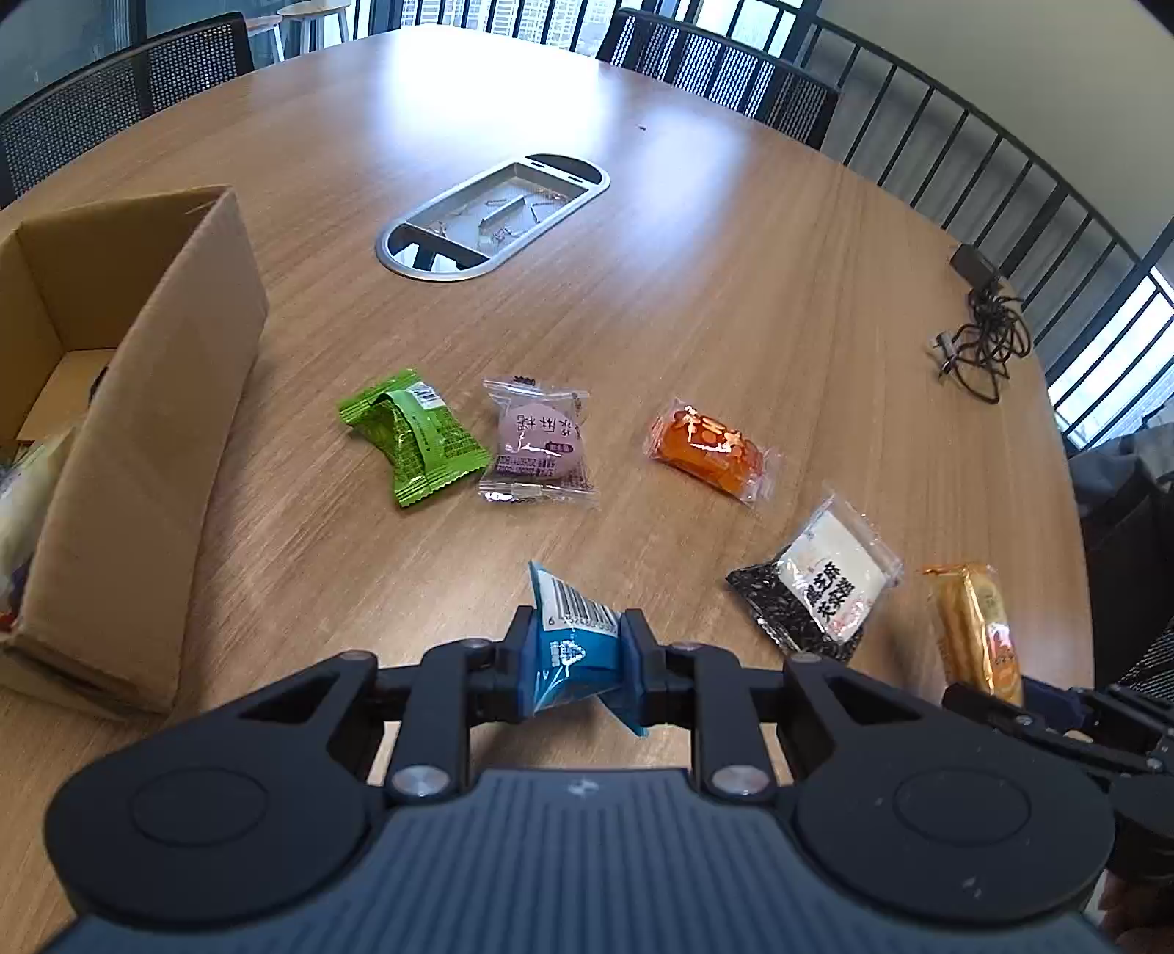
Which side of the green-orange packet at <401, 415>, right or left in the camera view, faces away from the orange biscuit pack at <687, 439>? left
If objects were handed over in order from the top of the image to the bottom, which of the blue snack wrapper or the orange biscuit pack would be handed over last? the blue snack wrapper
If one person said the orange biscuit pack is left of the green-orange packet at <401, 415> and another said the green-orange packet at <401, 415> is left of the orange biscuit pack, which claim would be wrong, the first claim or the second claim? the first claim
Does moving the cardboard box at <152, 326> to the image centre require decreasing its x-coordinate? no
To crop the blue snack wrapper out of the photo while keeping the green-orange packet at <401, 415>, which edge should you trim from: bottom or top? bottom
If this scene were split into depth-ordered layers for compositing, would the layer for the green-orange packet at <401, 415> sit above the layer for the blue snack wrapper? no
